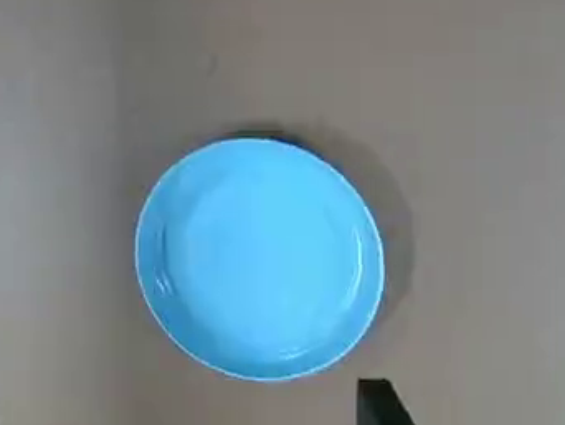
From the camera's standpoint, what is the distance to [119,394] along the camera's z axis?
0.588m

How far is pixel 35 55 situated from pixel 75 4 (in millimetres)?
58

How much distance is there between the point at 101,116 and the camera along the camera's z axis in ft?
1.718

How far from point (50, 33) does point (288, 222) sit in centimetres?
25.4

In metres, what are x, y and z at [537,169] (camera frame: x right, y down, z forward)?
(0.181, -0.032, 0.477)

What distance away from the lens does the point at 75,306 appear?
57.3 cm

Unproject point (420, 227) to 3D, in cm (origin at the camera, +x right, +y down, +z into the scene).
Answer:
(10.3, 1.0, 50.2)

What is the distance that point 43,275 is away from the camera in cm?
57.1

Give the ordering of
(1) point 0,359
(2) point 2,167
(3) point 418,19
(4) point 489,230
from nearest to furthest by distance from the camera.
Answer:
(3) point 418,19
(4) point 489,230
(2) point 2,167
(1) point 0,359

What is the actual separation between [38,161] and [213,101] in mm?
170

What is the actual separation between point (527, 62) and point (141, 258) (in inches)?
12.97

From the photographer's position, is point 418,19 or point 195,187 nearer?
point 418,19

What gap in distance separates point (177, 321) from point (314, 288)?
0.397ft

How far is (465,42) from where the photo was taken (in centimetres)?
46.3

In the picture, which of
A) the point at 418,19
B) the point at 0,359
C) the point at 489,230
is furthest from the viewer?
the point at 0,359

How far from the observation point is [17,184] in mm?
553

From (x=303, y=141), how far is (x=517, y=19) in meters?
0.174

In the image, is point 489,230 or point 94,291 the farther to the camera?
point 94,291

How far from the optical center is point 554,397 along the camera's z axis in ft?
1.698

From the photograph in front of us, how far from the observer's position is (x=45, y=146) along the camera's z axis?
0.540 metres

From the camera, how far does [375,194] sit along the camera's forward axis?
1.647 feet

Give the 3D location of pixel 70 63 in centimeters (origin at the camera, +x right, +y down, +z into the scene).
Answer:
(-17.9, -12.5, 51.7)

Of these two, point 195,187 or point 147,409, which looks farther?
point 147,409
